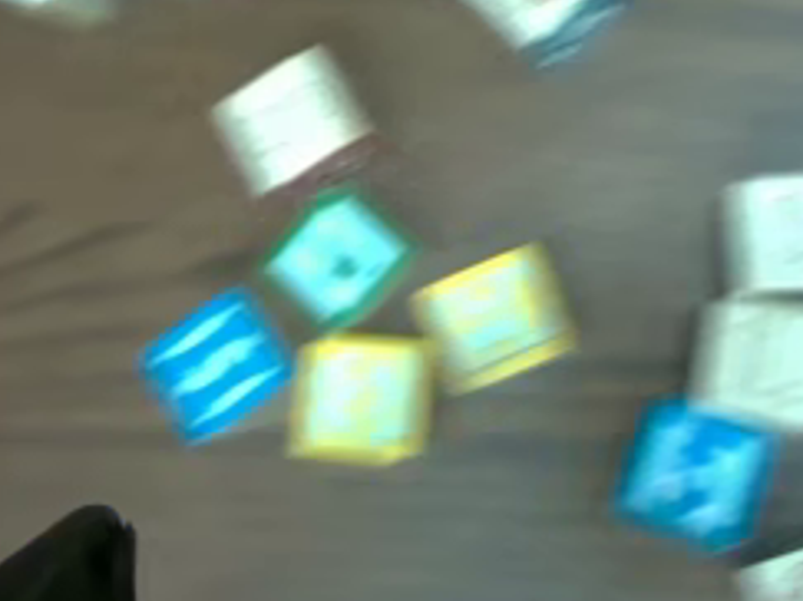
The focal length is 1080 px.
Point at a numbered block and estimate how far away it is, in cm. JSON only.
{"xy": [487, 312], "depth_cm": 28.2}
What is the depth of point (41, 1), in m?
0.322
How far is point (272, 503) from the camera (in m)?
0.313
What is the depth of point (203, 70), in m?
0.339
